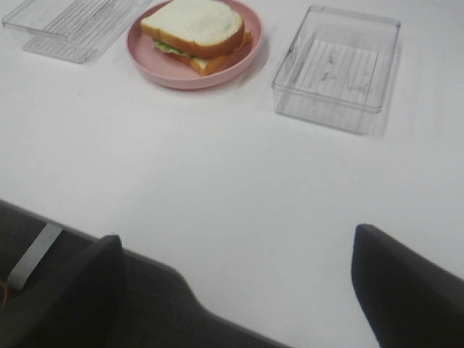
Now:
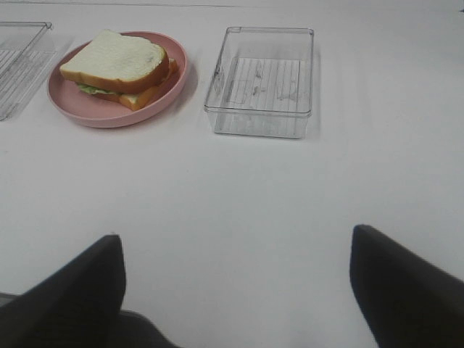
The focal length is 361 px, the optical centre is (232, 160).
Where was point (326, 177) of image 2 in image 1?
[382, 178]
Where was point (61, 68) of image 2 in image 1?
[142, 21]
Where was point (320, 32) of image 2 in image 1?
[405, 25]
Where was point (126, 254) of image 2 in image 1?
[172, 209]
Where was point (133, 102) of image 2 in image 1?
[202, 67]
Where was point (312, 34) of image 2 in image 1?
[398, 26]
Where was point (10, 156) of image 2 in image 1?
[83, 97]
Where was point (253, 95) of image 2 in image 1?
[322, 80]
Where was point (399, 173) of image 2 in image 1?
[462, 190]
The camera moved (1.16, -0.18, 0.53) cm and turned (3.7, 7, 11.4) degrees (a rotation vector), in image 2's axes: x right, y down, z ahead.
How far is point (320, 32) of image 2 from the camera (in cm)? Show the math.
In image 1: (405, 25)
Lens distortion: small
With the camera's turn undone = (405, 25) rotated by (-3.7, -7, -11.4) degrees = (325, 31)
Shift in x = 325 - 320 = 5 px, too small to triangulate
Depth ≈ 62.2 cm
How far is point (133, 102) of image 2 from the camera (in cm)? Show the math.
In image 1: (202, 67)
Lens distortion: small
With the camera's turn undone = (202, 67) rotated by (-3.7, -7, -11.4) degrees = (142, 102)
Shift in x = 142 - 133 = 9 px, too small to triangulate
Depth ≈ 50.3 cm
